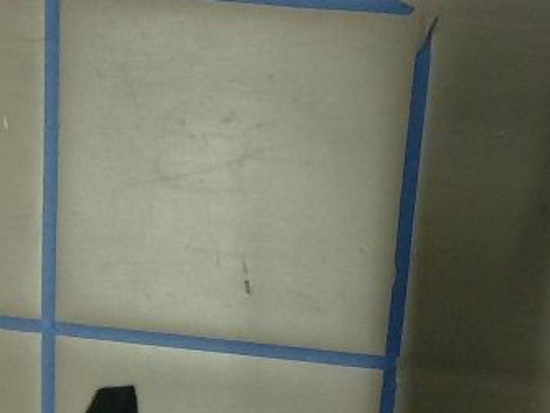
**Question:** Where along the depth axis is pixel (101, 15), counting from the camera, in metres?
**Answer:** 0.490

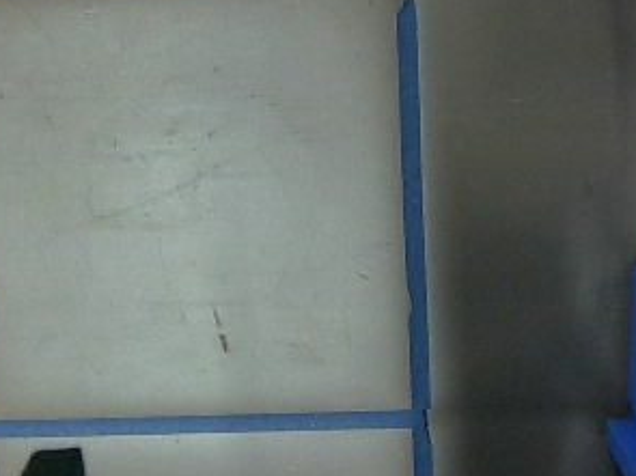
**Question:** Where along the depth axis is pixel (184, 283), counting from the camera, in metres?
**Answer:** 0.520

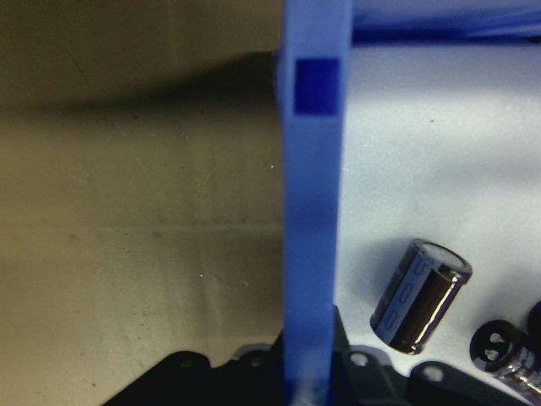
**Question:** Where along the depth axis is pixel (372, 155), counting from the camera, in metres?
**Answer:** 0.233

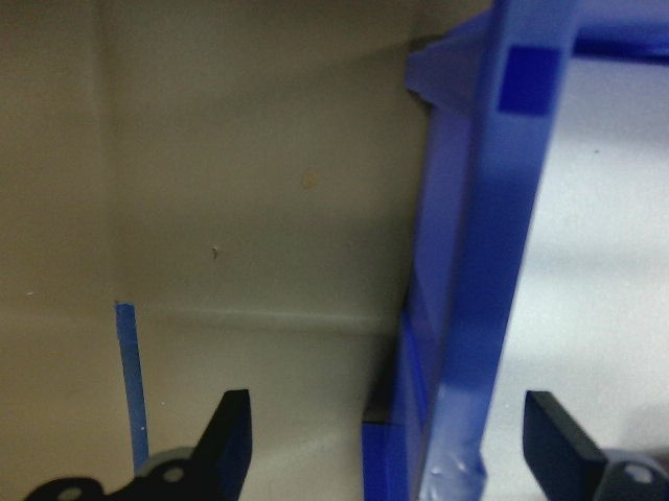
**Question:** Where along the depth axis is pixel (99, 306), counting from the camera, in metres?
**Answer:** 0.249

